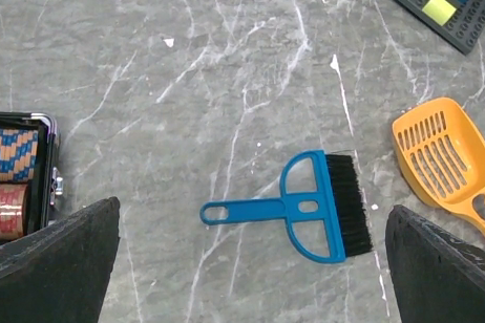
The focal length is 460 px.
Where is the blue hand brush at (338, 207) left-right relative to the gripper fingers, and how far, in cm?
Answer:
Right by 6.9 cm
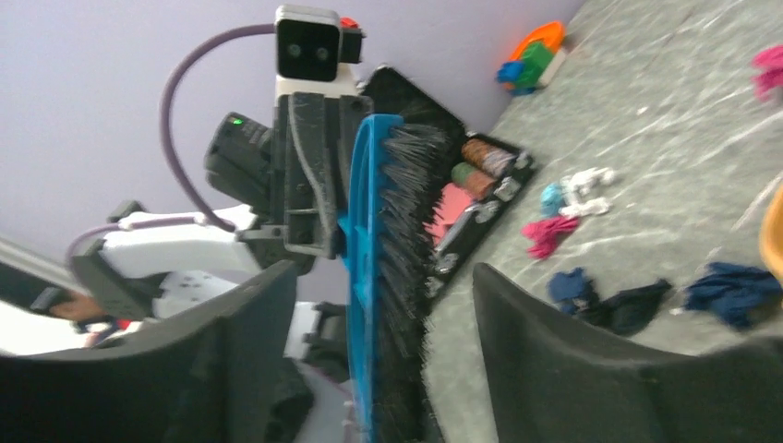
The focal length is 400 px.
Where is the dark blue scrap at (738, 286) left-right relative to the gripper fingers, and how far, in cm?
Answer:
Right by 24.3 cm
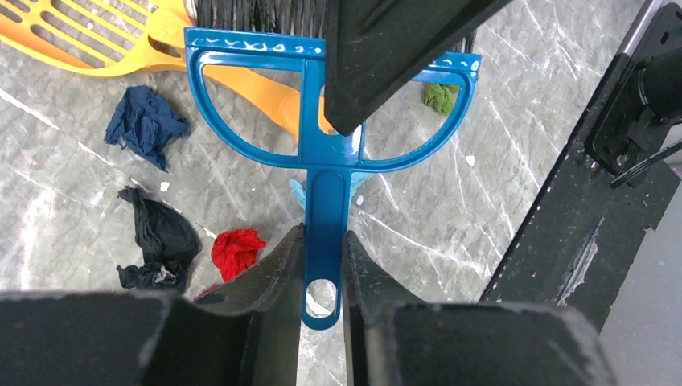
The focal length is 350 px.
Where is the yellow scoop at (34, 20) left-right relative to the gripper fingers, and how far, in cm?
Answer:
Left by 19.5 cm
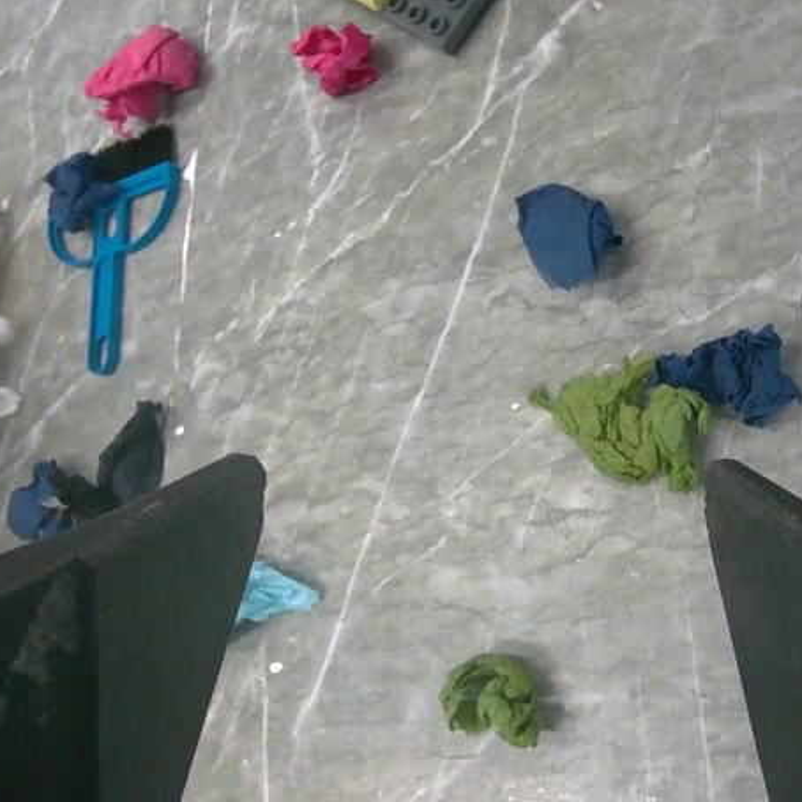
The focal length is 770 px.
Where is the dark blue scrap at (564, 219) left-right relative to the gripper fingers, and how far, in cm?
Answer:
Right by 2.9 cm
